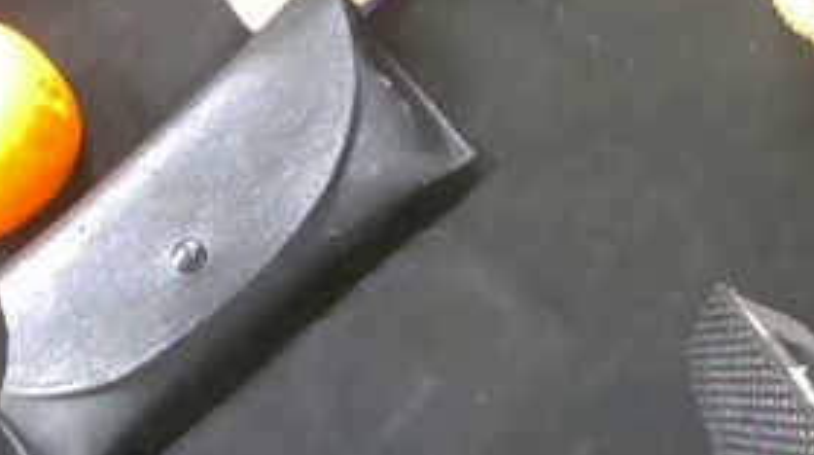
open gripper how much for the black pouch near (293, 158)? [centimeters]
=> 6.7 cm
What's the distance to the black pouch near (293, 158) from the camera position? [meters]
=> 0.266 m
